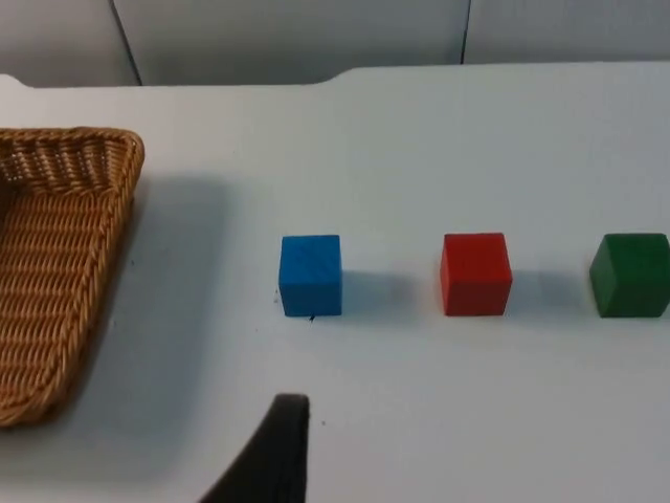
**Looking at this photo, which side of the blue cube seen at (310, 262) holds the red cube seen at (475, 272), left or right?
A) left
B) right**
B)

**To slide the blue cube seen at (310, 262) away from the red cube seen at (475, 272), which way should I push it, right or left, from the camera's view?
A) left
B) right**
A)

